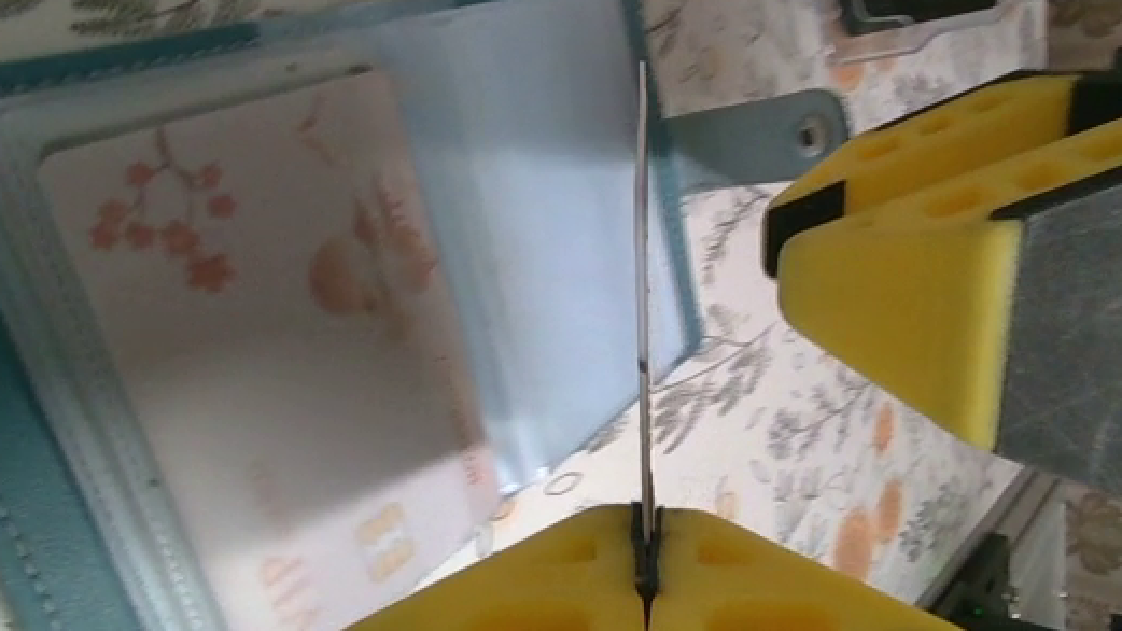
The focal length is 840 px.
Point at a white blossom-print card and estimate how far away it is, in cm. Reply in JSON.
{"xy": [250, 248], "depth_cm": 12.2}
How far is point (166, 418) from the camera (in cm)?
11.3
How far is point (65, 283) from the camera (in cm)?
10.3
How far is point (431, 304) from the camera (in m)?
0.15
